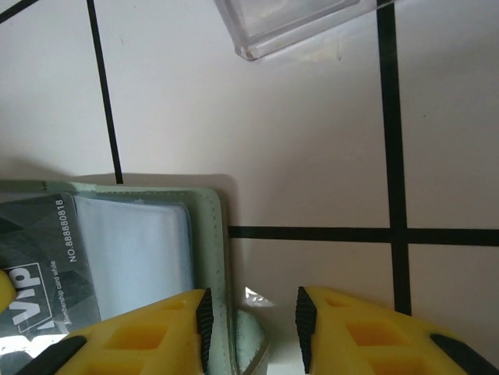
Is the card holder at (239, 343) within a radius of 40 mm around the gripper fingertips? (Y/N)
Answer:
Y
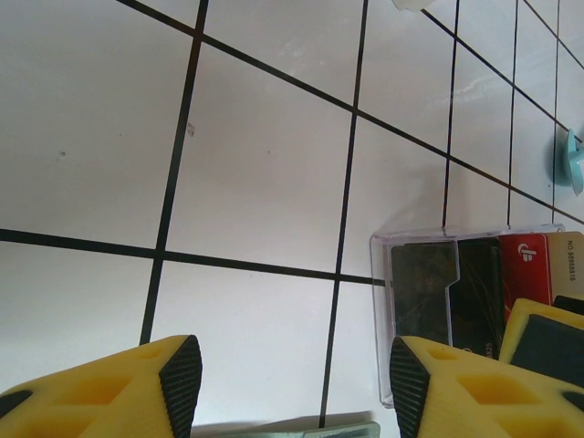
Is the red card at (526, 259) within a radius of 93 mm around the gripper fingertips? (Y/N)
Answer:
N
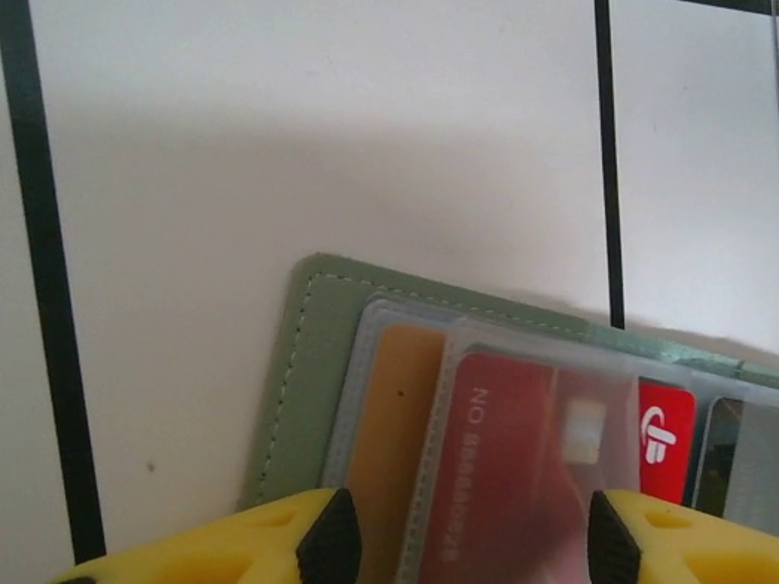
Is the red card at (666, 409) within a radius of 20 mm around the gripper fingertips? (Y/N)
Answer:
N
